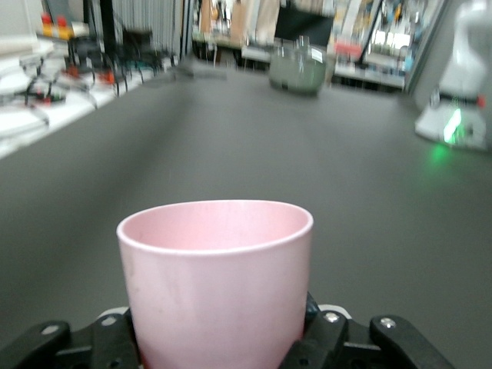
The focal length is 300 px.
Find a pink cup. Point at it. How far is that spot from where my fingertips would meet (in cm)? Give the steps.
Where the fingertips would meet: at (229, 300), depth: about 16.4 cm
Pink cup: at (216, 269), depth: about 8.2 cm
Forward = object depth - fingertip depth = 8.2 - 16.4 = -8.2 cm
Right of the fingertips: about 0.2 cm
Down from the fingertips: about -4.0 cm
Straight-line distance = sqrt(forward^2 + right^2 + down^2) = sqrt((-8.2)^2 + 0.2^2 + (-4.0)^2) = 9.1 cm
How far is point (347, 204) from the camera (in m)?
0.484
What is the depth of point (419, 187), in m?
0.589
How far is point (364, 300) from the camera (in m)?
0.313
